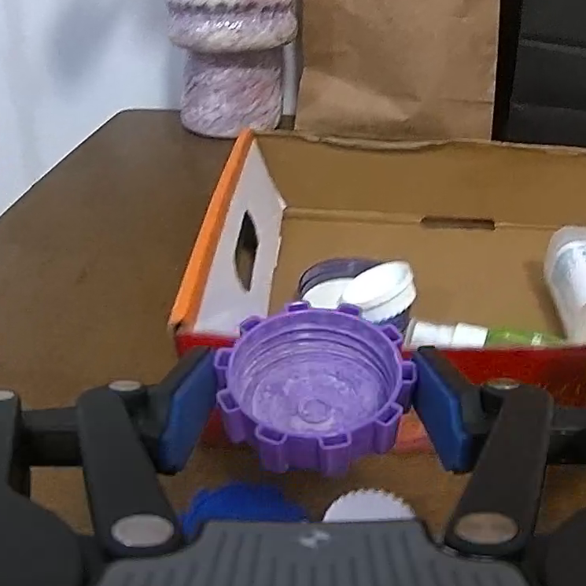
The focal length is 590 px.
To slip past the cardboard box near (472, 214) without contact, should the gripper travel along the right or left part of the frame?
left

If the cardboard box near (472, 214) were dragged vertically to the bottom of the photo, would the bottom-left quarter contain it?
no

